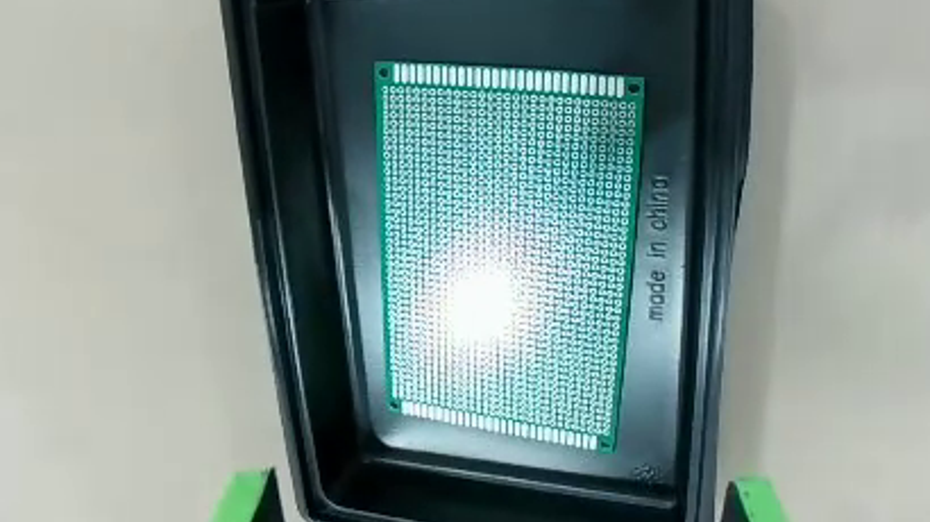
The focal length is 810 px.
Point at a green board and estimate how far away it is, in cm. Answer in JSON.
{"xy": [506, 164], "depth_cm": 23.6}
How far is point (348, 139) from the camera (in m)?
0.25
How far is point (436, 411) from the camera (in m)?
0.28
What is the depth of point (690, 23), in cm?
20.4
